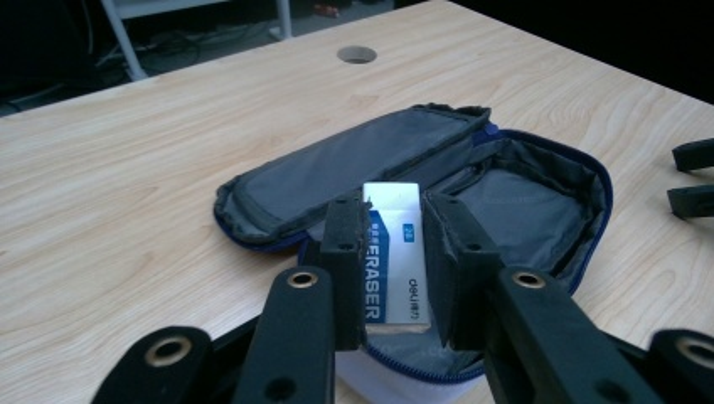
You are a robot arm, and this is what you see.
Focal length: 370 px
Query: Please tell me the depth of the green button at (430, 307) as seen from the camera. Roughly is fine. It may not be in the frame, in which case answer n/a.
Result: n/a
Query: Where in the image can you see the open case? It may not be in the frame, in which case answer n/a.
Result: (538, 194)
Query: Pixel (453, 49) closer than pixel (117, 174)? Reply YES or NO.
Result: NO
